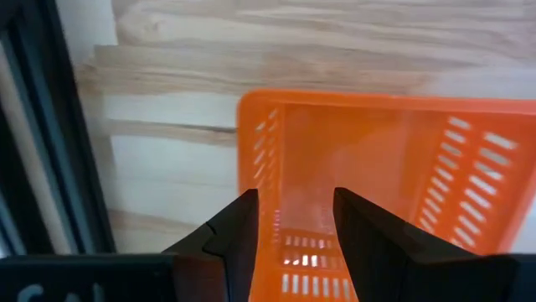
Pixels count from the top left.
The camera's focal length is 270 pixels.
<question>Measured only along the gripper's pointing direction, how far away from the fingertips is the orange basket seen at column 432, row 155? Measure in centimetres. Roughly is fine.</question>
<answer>5 centimetres in the pointing direction.</answer>
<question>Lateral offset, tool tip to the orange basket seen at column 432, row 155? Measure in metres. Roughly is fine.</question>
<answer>0.09 metres right or so.</answer>
